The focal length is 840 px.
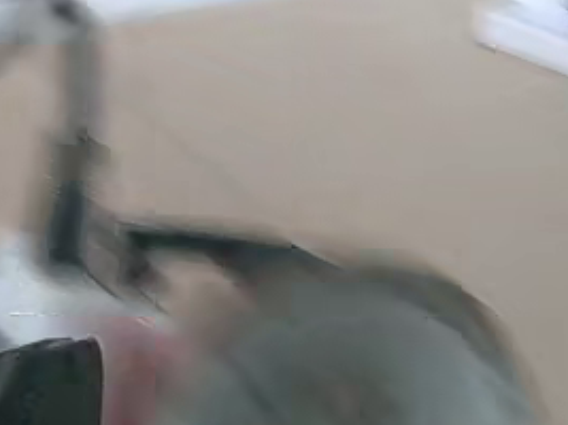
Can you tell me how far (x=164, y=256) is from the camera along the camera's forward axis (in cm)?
28.1

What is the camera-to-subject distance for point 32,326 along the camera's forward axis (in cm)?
21.4

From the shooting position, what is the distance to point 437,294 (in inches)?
5.73

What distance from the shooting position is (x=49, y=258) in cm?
22.1

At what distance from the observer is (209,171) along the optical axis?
464 mm

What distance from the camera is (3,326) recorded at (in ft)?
0.703

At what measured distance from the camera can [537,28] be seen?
0.650 m
